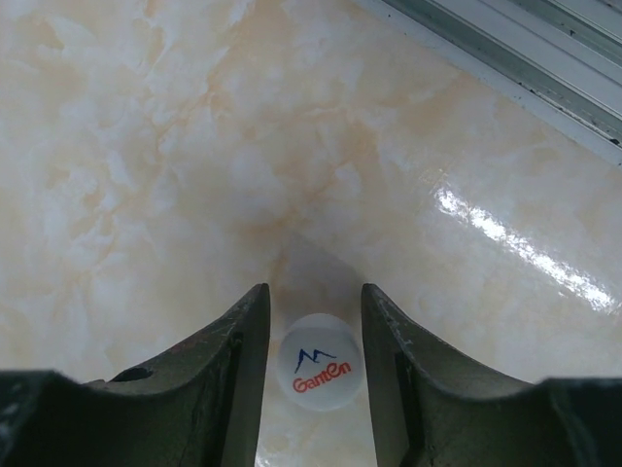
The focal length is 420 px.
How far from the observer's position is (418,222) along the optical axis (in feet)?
0.48

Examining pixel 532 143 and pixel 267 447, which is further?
pixel 267 447

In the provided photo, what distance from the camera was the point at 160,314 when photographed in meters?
0.17

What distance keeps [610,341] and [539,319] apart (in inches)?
0.95

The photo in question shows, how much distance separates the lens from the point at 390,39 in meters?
0.15

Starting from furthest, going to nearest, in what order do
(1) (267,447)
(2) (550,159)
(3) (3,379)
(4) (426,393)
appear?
(1) (267,447) > (2) (550,159) > (4) (426,393) > (3) (3,379)

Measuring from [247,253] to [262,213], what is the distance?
1.6 centimetres

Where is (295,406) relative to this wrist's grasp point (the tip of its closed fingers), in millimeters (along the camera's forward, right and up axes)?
(10, -8, -44)

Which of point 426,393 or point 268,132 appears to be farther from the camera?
point 268,132

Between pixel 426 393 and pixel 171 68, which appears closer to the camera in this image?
pixel 426 393

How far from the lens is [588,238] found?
0.448 feet

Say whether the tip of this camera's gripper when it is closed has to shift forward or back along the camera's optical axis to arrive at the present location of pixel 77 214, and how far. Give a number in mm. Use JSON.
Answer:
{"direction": "forward", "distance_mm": 25}

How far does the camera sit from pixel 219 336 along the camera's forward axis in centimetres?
9.7

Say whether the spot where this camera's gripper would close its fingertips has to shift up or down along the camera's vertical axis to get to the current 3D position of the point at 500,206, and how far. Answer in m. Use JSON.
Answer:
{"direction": "up", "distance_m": 0.031}

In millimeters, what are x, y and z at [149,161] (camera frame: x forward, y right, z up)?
(167, -63, 28)

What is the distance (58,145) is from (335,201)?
0.12 meters

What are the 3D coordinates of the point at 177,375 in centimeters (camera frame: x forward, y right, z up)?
(7.4, -2.3, -2.5)

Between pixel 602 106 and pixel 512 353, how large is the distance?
91 mm

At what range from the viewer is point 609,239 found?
0.14m

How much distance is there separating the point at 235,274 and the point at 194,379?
92 mm

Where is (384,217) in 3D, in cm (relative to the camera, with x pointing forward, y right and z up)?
(15.0, 2.6, 0.6)

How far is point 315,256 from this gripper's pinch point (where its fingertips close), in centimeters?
1.4

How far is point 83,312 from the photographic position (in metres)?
0.17

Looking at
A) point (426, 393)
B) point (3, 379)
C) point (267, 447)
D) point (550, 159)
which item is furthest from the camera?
point (267, 447)

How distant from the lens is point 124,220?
17.0 centimetres

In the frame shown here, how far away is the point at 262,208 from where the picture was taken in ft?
0.52

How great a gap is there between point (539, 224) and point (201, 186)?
4.83 inches
